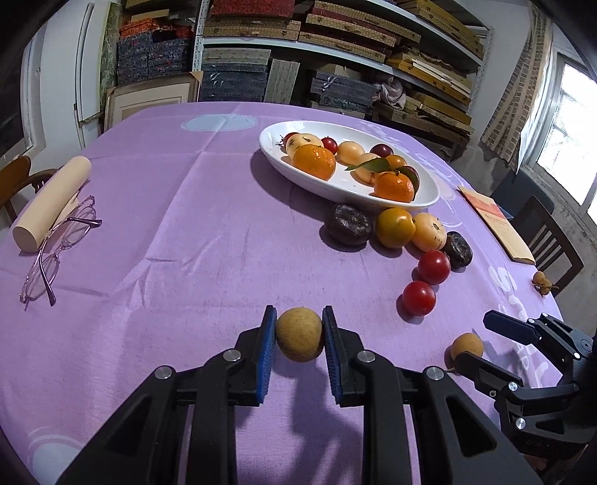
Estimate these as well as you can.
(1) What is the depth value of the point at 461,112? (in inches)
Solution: 44.1 inches
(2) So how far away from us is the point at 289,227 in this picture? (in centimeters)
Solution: 20.5 centimeters
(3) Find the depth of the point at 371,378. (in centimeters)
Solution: 6.7 centimeters
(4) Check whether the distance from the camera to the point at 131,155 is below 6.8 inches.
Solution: no
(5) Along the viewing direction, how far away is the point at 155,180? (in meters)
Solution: 0.224 meters
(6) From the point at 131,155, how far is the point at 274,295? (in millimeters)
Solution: 324 millimeters
